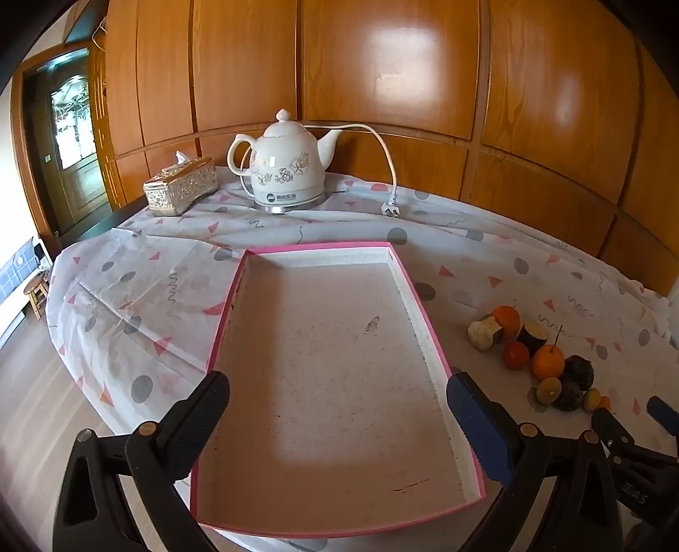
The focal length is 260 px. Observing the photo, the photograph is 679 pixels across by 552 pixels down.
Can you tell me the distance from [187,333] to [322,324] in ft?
0.48

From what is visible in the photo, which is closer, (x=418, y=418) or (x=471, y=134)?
(x=418, y=418)

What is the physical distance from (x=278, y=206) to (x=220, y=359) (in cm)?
33.7

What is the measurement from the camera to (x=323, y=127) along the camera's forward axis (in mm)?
482

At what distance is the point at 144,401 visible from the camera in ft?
0.59

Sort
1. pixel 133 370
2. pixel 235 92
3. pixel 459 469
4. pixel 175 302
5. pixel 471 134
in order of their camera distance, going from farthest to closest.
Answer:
pixel 235 92 → pixel 471 134 → pixel 175 302 → pixel 133 370 → pixel 459 469

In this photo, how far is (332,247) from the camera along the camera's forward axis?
31.9 centimetres

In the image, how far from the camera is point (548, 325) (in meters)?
0.26

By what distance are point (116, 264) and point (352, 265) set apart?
0.43 m

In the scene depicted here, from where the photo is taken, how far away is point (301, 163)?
1.353ft

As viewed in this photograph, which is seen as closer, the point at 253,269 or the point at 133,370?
the point at 133,370

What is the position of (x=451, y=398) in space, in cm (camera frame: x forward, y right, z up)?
(9.3, 4.6, -4.1)

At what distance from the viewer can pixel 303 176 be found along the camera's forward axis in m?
0.43

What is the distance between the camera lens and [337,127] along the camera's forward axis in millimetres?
469

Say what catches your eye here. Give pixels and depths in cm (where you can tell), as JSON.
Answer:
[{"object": "white ceramic kettle", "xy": [287, 164], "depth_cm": 40.4}, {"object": "tissue box", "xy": [180, 187], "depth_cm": 47.4}, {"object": "small stool", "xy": [36, 291]}, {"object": "shallow pink-rimmed box", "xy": [427, 314]}]

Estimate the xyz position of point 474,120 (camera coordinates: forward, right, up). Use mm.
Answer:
(357, 259, 331)

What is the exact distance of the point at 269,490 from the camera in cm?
13.9

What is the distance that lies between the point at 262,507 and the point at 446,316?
25.1 cm
